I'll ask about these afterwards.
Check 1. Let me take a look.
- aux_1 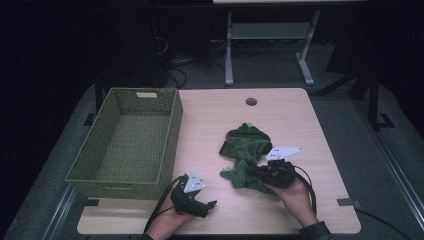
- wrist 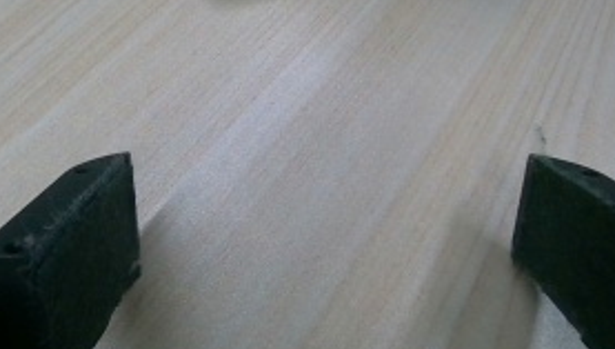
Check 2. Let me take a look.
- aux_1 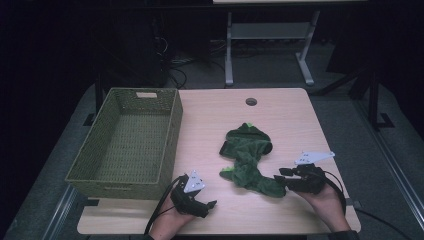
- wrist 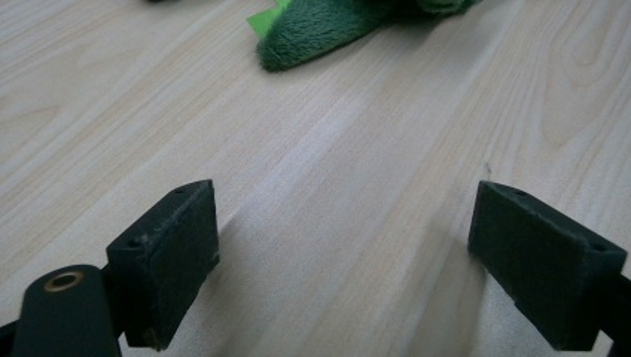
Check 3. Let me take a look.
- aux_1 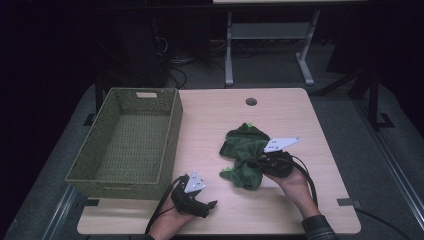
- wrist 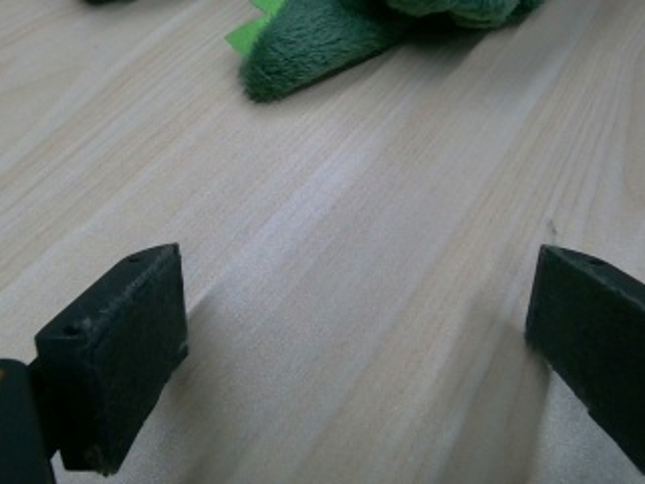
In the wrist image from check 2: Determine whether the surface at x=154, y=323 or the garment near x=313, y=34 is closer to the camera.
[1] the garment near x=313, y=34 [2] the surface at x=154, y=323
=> 2
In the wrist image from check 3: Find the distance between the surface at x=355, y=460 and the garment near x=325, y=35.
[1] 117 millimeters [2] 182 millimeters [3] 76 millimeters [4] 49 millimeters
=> 1
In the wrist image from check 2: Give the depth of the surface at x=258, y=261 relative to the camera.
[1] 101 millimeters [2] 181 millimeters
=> 1
